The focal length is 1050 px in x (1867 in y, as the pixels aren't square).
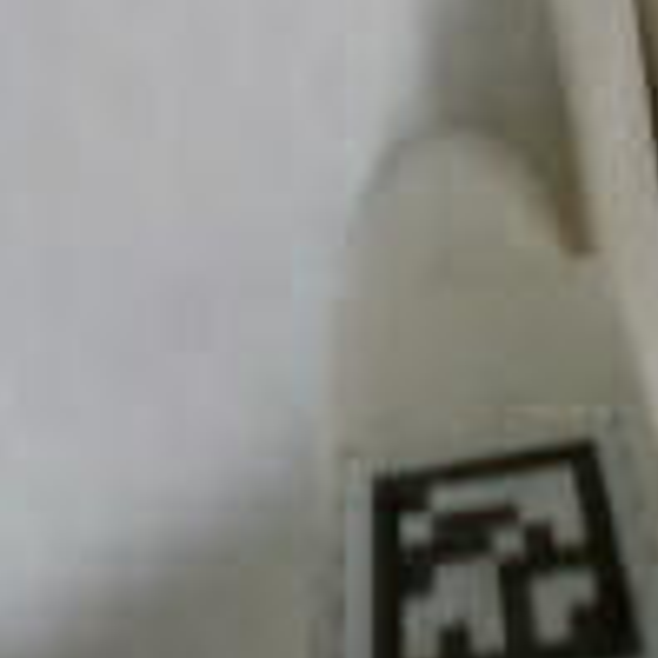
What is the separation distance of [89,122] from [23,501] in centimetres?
2.8

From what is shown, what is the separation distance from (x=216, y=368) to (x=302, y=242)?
14 millimetres

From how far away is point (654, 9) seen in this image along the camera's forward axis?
4.35 inches

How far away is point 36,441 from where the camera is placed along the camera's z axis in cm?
13.2

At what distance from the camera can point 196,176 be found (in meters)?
0.130

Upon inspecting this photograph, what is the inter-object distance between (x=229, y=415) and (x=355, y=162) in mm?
24

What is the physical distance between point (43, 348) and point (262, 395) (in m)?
0.026

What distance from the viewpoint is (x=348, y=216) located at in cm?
12.6

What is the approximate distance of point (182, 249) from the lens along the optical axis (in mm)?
131

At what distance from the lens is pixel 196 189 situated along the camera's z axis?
0.428 ft

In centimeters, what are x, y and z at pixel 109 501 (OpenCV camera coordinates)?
(-2.7, 1.2, 13.3)

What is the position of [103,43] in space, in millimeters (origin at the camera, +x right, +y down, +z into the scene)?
(-25, -18, 126)

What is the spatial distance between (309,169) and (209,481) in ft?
0.083

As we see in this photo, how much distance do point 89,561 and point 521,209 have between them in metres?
0.059

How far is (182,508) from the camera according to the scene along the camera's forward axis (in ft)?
0.437

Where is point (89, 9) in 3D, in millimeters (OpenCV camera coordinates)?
(-27, -20, 125)

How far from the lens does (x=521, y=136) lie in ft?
0.400

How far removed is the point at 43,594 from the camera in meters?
0.135
